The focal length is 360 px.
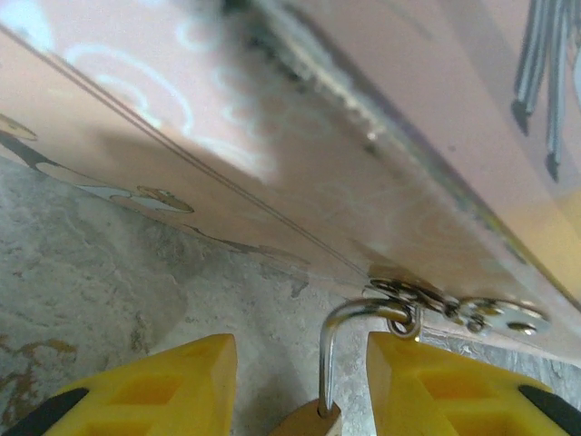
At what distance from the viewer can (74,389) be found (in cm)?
6.4

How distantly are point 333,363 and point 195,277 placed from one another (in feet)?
0.23

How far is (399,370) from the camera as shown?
6.9 cm

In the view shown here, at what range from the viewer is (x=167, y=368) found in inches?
2.81

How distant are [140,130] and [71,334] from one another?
63 millimetres

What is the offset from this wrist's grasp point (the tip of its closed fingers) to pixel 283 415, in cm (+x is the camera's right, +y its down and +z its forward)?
(-0.5, 3.5, 3.3)

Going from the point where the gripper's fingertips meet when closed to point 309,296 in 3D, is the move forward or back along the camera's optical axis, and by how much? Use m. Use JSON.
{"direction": "forward", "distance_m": 0.043}

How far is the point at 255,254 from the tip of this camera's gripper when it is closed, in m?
0.03

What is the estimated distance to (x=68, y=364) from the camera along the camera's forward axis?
0.09m

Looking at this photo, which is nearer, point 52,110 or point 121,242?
point 52,110

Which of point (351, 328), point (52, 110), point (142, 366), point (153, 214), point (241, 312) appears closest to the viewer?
point (52, 110)

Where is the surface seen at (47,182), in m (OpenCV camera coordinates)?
(-0.059, -0.009, 0.084)

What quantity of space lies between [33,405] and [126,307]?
0.03 metres

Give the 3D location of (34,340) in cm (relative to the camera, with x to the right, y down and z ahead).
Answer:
(-6.0, 2.8, 8.1)

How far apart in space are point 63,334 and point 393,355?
7.7cm

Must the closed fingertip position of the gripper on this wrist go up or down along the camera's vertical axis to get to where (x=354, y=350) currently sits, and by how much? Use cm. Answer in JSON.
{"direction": "down", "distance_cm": 2.1}

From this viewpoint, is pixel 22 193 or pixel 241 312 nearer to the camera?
pixel 22 193

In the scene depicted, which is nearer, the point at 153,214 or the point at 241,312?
the point at 153,214

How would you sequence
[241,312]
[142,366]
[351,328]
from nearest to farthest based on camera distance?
[142,366]
[241,312]
[351,328]

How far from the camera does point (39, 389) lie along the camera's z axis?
0.08 m

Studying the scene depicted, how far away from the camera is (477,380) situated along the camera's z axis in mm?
66

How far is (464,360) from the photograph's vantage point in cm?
7.2

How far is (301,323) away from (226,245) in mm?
47

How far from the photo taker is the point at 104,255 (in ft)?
0.30

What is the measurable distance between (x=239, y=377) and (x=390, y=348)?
0.06 meters

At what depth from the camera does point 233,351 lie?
0.09 metres

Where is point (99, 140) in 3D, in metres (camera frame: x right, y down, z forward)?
(-0.031, -0.013, 0.057)
